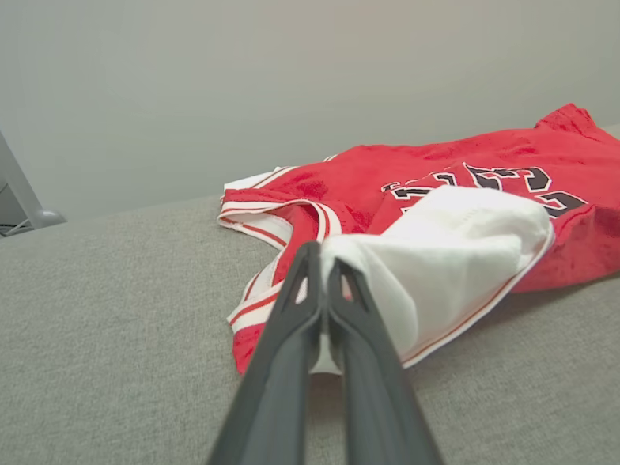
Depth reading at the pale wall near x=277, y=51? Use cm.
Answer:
52.6 cm
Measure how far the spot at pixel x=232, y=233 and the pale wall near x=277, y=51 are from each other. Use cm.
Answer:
32.7 cm
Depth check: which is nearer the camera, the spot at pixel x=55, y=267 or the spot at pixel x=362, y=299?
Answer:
The spot at pixel x=362, y=299
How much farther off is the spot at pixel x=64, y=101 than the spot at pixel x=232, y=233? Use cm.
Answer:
19.1 cm
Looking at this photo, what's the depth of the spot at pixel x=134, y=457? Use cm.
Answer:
18.2 cm
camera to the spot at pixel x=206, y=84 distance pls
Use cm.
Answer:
53.2 cm
